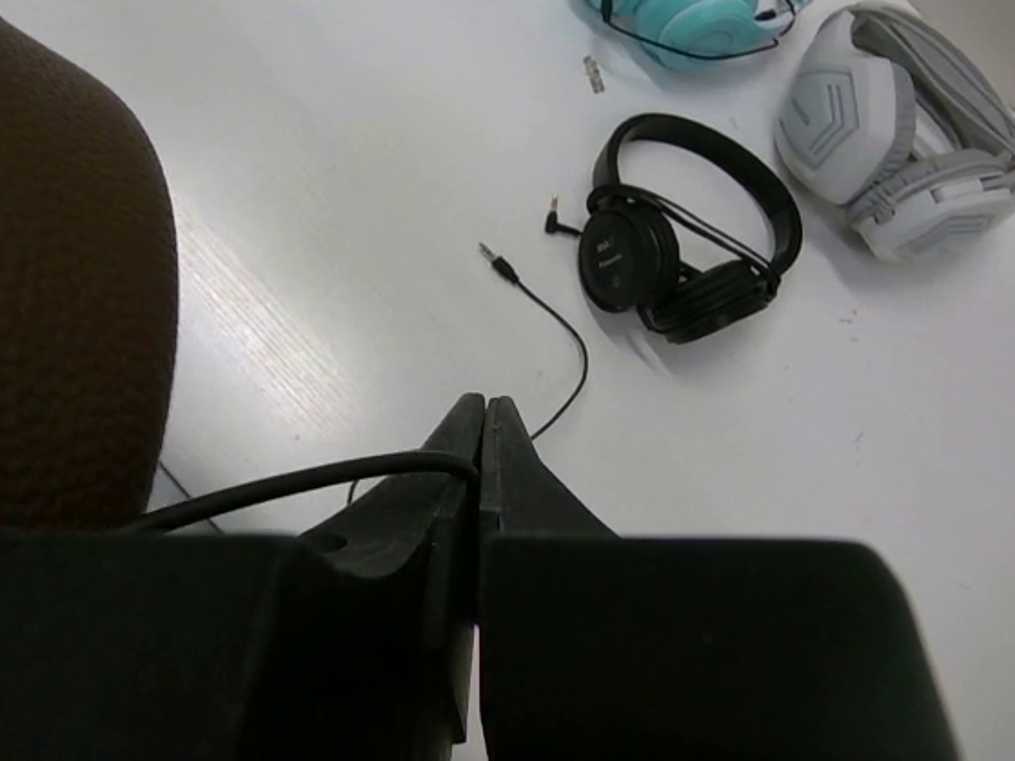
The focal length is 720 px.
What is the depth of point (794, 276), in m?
0.52
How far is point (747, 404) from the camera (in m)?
0.48
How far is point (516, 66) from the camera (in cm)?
50.7
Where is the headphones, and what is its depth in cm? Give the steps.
Pixel: (879, 66)
Edge pixels: (811, 46), (991, 226)
Apparent span = sqrt((991 - 811)^2 + (226 - 46)^2) = 255 px
Physical span: about 17.5 cm
Distance from the camera = focal length * physical span / apparent span = 720 * 17.5 / 255 = 49.4 cm
